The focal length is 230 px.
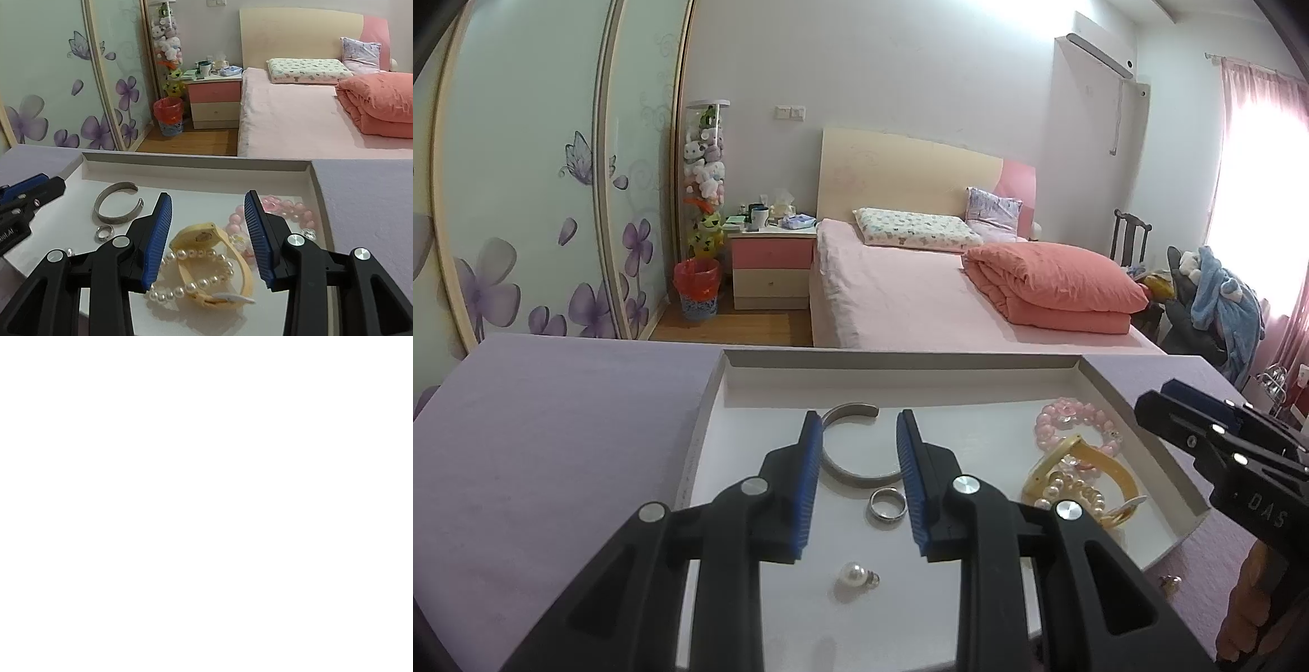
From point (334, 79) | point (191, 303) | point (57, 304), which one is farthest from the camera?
point (334, 79)

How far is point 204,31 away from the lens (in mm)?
1829

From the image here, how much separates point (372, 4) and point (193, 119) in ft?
7.01

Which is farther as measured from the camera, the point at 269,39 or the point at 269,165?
the point at 269,39

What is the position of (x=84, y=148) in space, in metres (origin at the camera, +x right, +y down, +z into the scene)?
(-0.761, -0.106, 1.279)

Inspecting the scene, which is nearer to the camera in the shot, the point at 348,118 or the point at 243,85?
the point at 348,118

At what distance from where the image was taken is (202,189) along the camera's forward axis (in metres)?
0.28

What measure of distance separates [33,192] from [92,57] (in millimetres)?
1458

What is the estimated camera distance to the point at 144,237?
0.08 m

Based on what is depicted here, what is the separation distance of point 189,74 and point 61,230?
6.087ft

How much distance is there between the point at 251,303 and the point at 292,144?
85.9cm

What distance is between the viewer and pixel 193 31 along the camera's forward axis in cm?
184.2

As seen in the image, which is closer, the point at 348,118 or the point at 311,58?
the point at 348,118

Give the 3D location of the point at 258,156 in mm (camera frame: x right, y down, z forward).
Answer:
(200, -44, 871)

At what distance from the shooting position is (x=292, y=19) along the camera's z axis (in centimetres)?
156.3

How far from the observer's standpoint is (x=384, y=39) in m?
1.39

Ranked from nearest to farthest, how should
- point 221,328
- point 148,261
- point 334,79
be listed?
1. point 148,261
2. point 221,328
3. point 334,79

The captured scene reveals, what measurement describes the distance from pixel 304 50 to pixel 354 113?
101.6 centimetres

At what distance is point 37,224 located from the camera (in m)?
0.23

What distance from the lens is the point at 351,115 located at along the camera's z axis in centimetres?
103.9

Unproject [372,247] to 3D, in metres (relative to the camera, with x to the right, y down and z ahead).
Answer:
(0.165, 0.086, 0.175)

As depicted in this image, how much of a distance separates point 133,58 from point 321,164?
1.86 m

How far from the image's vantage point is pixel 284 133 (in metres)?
0.98
